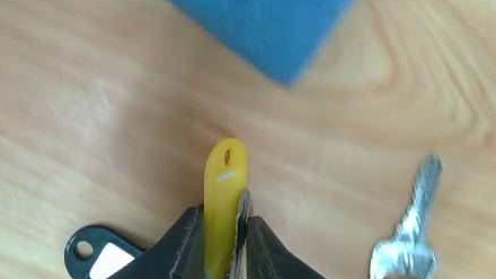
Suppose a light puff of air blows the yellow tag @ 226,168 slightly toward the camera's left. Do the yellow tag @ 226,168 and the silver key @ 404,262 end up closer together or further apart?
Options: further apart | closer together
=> further apart
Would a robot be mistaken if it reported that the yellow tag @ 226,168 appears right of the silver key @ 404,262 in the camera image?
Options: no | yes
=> yes
